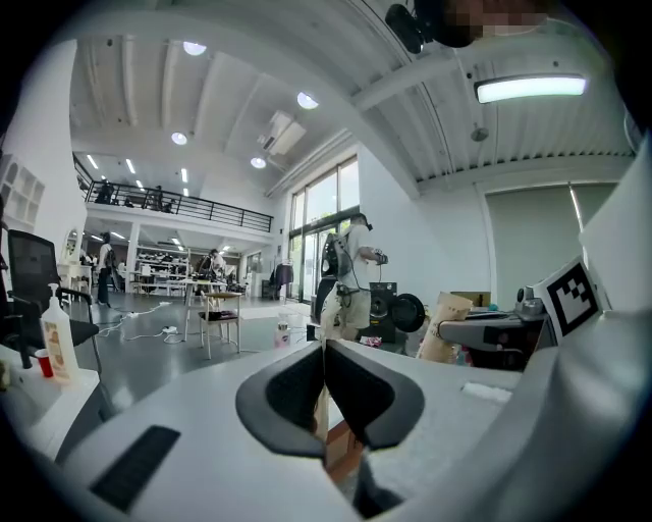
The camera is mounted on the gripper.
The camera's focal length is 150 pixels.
2 m — is the spot at pixel (268, 260) closer than that to the camera? No.
In this image, is the spot at pixel (449, 149) over 1 m away from the camera? Yes.
Is it the case that the spot at pixel (267, 135) is closer to the camera than the spot at pixel (412, 212)? No.
